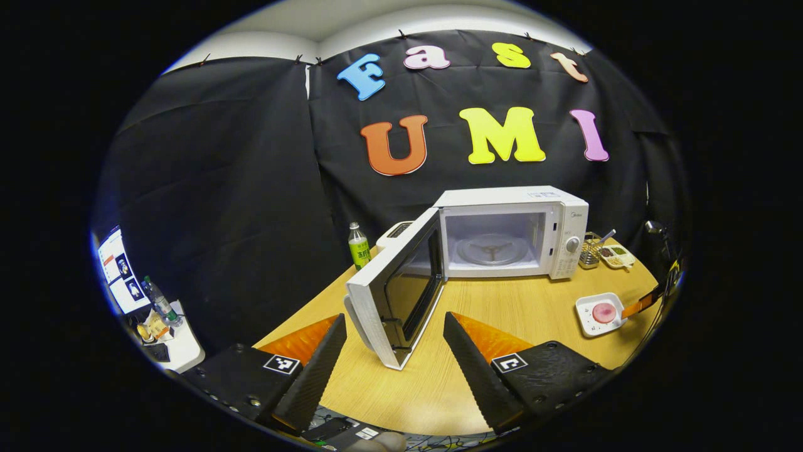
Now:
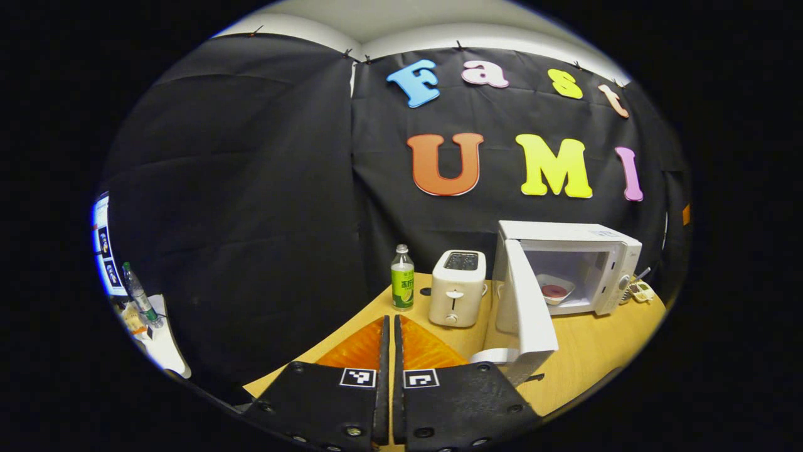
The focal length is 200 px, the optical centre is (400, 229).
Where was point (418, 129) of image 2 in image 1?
[369, 119]
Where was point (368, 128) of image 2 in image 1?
[326, 125]
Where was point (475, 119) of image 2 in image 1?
[419, 102]
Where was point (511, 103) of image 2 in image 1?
[453, 81]
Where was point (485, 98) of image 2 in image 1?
[428, 81]
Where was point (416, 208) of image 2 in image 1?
[377, 189]
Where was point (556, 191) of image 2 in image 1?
[504, 157]
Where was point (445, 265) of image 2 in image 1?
[389, 234]
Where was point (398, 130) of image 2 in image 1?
[352, 123]
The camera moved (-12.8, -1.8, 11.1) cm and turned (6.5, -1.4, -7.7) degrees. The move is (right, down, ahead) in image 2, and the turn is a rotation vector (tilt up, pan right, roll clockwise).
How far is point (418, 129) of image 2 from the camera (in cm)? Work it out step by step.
In image 1: (369, 119)
Lens distortion: too large to triangulate
Estimated depth: about 74.4 cm
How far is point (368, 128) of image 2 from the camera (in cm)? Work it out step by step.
In image 1: (326, 125)
Lens distortion: too large to triangulate
Estimated depth: about 76.3 cm
